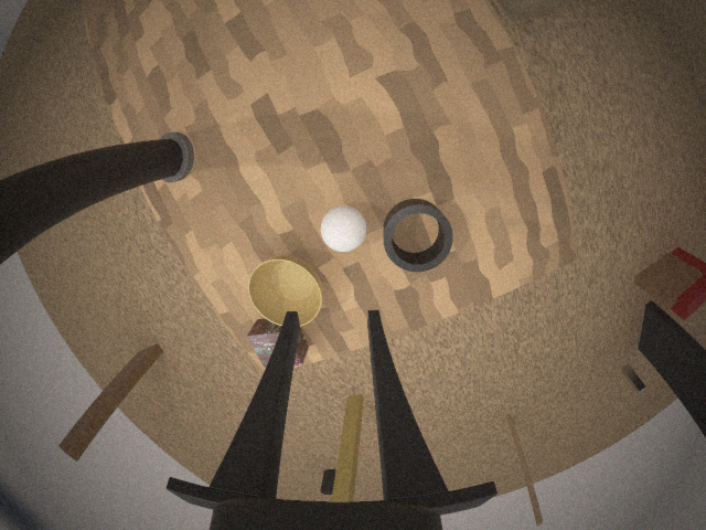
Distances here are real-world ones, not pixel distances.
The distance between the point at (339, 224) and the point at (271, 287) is 20 centimetres.
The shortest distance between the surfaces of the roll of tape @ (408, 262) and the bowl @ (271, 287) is 11 centimetres.
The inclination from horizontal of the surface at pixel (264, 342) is 0 deg.
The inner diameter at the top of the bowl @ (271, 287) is 12 centimetres.
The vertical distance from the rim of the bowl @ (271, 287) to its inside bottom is 5 centimetres.
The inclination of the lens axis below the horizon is 66 deg.
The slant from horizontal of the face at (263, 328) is 89 deg.
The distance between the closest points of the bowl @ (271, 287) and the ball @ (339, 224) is 5 centimetres.
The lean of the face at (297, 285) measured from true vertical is 90 deg.
